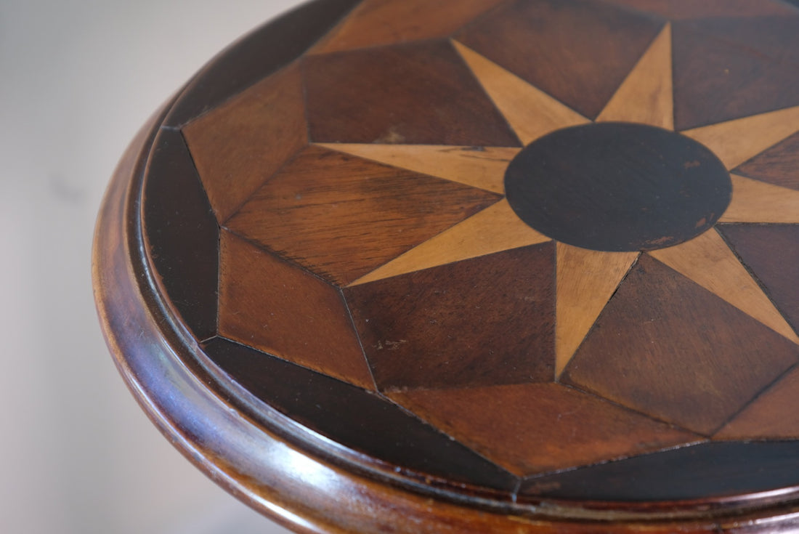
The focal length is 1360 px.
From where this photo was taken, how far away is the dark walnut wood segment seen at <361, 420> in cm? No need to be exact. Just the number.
40
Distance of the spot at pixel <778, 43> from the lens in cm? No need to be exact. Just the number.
56
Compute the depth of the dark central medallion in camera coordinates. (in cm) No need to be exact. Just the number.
49
